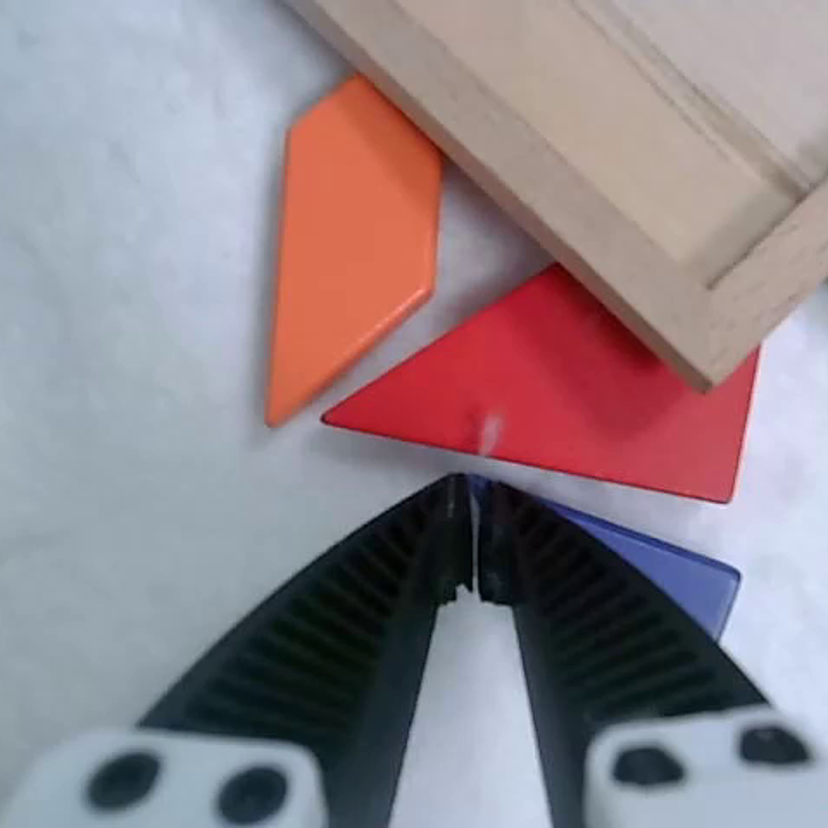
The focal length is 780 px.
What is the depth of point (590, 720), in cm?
8.2
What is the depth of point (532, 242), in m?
0.151
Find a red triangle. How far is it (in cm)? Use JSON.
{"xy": [580, 395], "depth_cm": 13.7}
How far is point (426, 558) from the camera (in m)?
0.111
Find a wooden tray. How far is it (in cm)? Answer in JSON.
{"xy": [549, 175], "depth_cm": 12.9}
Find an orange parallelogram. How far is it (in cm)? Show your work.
Location: (356, 240)
Edge pixels: (347, 370), (370, 83)
Span in pixels = sqrt((370 - 347)**2 + (370 - 83)**2) = 288 px
Physical span ~ 5.1 cm
Distance = focal length * physical span / span in pixels = 780 * 5.1 / 288 = 13.8 cm
